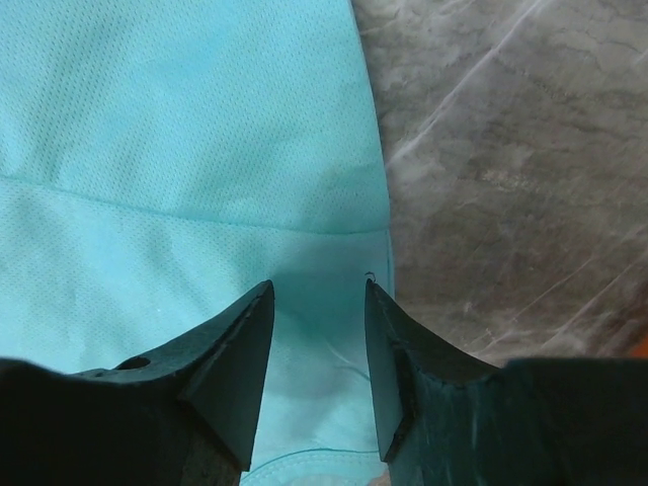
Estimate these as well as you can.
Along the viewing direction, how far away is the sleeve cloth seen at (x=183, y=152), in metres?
about 0.134 m
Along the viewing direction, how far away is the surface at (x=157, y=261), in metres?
about 0.151 m
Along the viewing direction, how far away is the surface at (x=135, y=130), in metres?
about 0.130 m
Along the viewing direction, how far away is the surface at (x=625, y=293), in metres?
about 0.178 m
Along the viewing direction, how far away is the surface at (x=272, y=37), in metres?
about 0.122 m
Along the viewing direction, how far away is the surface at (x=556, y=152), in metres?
about 0.148 m
